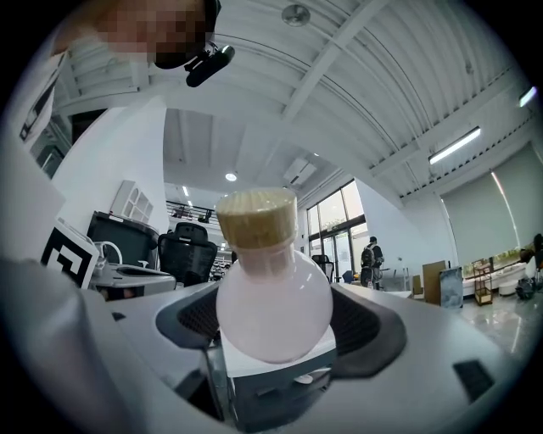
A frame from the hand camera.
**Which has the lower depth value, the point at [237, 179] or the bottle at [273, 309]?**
The bottle at [273, 309]

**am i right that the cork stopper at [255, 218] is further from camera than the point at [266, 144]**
No

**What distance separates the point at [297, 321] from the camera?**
Roughly 6.9 cm

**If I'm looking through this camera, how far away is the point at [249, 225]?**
Roughly 6.2 cm

